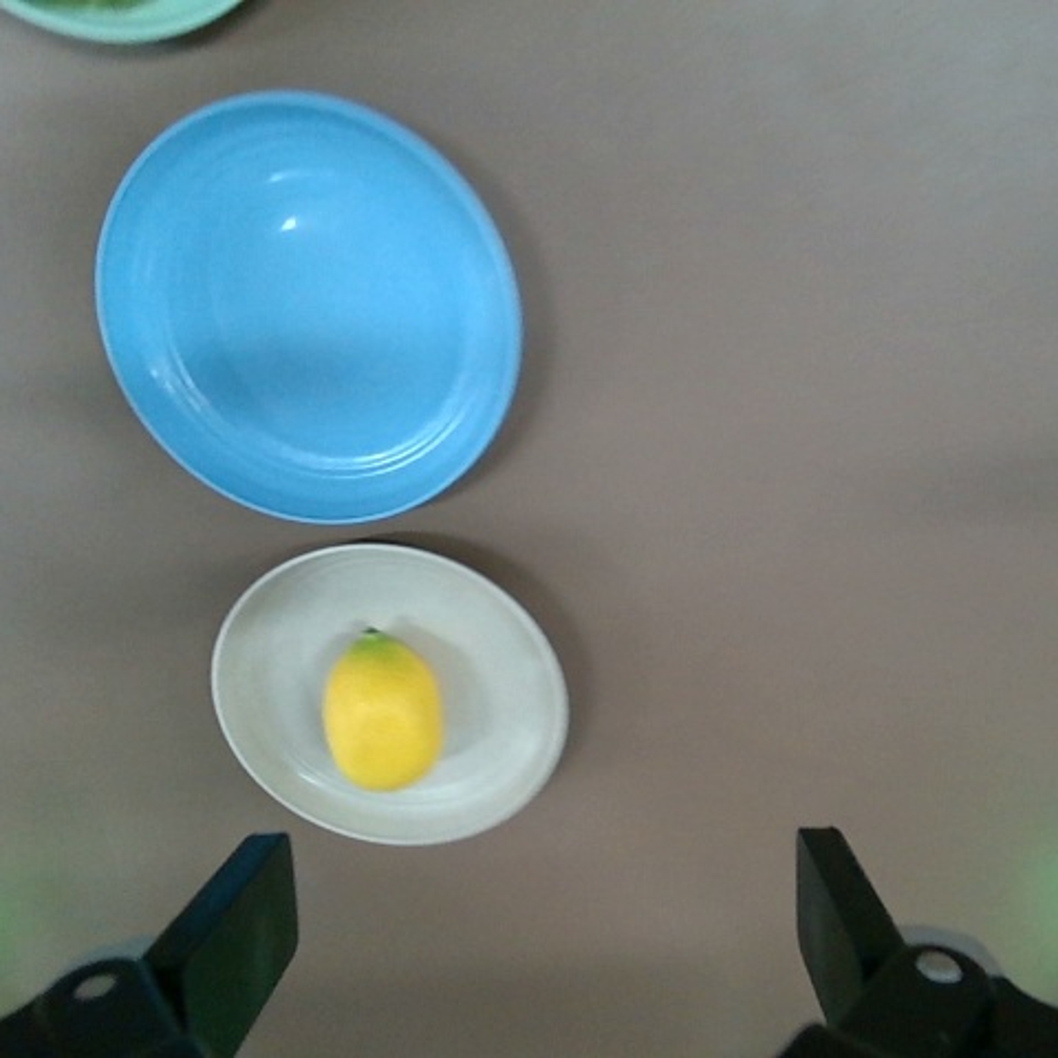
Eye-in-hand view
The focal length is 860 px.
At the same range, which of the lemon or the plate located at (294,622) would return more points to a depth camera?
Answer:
The plate.
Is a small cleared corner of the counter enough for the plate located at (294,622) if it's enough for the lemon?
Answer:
No.
